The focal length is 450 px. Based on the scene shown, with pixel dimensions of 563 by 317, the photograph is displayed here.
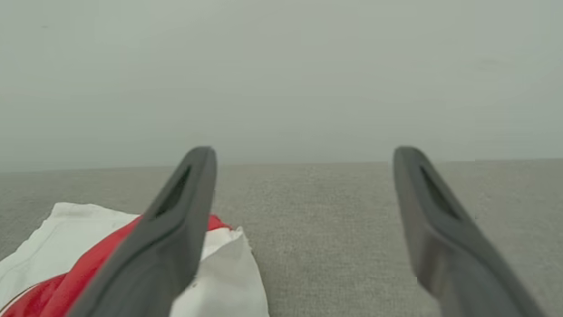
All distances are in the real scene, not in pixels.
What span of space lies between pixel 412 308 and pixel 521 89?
450 mm

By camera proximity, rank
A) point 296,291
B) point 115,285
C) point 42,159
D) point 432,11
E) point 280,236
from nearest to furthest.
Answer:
point 115,285, point 296,291, point 280,236, point 432,11, point 42,159

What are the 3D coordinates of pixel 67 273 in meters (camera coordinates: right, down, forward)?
(-0.150, 0.081, 0.317)

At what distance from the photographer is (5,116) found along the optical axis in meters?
0.76

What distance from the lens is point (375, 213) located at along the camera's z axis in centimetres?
38.6

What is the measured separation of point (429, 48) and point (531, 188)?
26.6cm

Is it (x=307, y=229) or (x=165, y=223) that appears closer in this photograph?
(x=165, y=223)

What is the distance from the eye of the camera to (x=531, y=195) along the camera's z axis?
15.50 inches

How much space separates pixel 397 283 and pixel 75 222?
29.3 cm

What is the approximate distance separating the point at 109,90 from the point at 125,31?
0.10 metres

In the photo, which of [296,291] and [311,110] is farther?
[311,110]

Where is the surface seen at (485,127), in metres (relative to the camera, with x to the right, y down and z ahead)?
(0.299, -0.046, 0.633)

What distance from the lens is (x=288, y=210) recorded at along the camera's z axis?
40.2cm

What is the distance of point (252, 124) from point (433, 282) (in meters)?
0.62

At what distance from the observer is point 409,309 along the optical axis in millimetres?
284

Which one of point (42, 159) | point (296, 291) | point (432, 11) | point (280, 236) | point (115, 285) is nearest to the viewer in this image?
point (115, 285)

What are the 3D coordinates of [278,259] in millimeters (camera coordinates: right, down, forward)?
(-2, 76, 339)

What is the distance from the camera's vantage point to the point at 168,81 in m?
0.68

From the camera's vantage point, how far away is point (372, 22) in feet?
1.95

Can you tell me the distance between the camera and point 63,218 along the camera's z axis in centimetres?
42.4

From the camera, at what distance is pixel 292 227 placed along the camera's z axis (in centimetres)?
37.6

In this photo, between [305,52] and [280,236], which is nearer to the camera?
[280,236]
